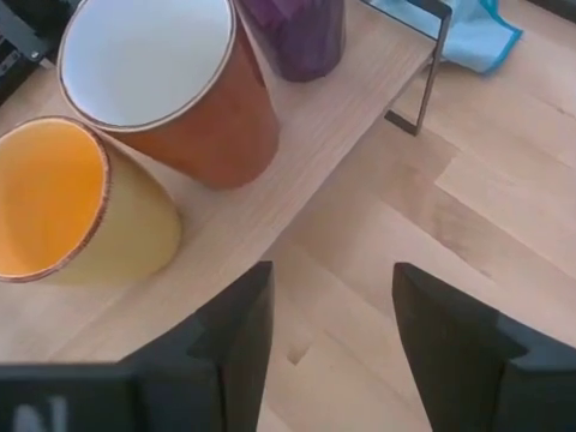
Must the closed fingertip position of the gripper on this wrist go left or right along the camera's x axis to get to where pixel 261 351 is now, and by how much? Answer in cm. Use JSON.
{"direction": "left", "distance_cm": 2.1}

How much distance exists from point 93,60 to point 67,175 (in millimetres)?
78

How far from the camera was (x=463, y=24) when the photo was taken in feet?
1.385

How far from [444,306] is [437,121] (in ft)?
1.273

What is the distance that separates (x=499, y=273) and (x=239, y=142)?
0.288 metres

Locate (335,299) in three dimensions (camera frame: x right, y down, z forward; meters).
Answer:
(0.049, 0.085, 0.397)

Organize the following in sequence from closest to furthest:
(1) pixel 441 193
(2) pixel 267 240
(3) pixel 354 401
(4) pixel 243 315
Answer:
(4) pixel 243 315, (2) pixel 267 240, (3) pixel 354 401, (1) pixel 441 193

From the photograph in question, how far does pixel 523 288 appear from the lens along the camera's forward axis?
1.177ft

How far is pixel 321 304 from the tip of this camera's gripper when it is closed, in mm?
300

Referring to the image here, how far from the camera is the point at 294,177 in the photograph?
0.283m

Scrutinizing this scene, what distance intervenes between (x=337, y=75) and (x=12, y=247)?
9.41 inches

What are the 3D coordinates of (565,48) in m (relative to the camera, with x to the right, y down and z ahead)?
(0.304, -0.183, 0.409)

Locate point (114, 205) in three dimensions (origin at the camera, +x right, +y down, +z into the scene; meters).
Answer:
(-0.086, -0.005, 0.197)

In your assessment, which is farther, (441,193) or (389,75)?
(441,193)

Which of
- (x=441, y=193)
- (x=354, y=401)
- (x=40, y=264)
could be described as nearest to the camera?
(x=40, y=264)

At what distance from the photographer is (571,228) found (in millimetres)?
362

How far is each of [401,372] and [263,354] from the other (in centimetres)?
32.3

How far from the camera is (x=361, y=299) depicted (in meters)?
0.391

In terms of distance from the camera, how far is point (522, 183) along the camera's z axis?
38.3 centimetres

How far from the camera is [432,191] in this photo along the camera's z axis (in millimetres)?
402

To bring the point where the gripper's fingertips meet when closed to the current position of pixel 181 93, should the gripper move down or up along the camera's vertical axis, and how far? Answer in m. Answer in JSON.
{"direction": "up", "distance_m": 0.074}

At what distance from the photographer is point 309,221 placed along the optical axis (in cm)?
42.4

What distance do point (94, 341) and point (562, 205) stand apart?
0.429 m

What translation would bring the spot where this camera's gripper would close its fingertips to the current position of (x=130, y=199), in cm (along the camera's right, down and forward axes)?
(-9.9, -2.7, 10.1)

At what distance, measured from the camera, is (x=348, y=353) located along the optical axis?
0.380 metres

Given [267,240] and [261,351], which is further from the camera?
[267,240]

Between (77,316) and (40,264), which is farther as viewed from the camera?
(77,316)
